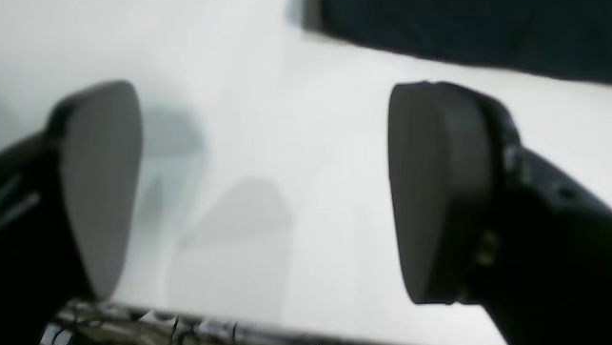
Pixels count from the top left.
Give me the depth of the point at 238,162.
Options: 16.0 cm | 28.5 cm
16.0 cm
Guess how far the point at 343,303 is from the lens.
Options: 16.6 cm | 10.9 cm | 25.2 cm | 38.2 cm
16.6 cm
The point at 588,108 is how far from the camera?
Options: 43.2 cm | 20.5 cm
20.5 cm
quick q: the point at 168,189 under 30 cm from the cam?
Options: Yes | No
Yes
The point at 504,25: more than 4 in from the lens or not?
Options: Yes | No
Yes
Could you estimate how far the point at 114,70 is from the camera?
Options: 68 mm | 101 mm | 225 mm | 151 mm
151 mm
